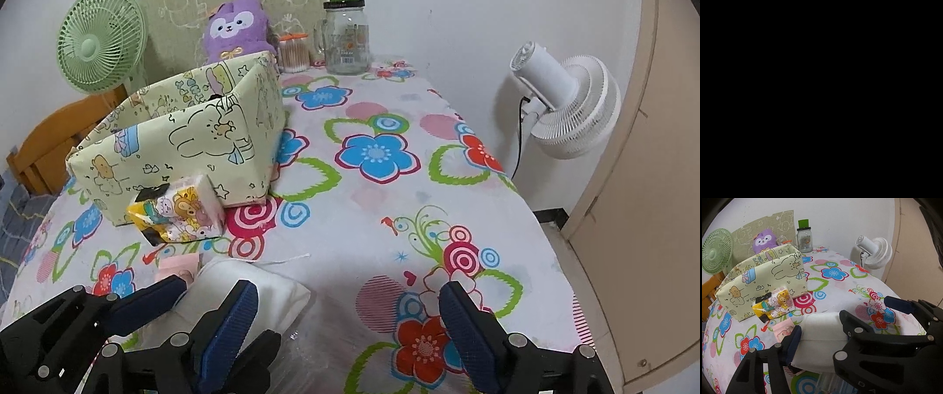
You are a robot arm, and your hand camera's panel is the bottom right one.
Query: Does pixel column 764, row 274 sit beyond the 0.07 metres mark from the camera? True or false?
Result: true
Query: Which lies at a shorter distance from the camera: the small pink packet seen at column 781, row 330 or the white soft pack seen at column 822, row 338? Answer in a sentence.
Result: The white soft pack is closer to the camera.
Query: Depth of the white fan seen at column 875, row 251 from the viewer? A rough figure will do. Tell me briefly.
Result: Approximately 0.51 metres.
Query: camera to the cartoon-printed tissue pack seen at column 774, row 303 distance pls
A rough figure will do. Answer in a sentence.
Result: The cartoon-printed tissue pack seen at column 774, row 303 sits about 0.14 metres away.
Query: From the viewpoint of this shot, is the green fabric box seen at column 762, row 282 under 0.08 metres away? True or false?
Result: false
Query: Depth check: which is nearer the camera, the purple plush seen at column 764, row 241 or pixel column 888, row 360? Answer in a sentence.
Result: The closer one is pixel column 888, row 360.
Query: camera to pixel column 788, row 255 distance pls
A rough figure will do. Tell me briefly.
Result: 0.13 metres from the camera.
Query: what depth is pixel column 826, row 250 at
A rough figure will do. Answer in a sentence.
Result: I'd estimate 0.44 metres.
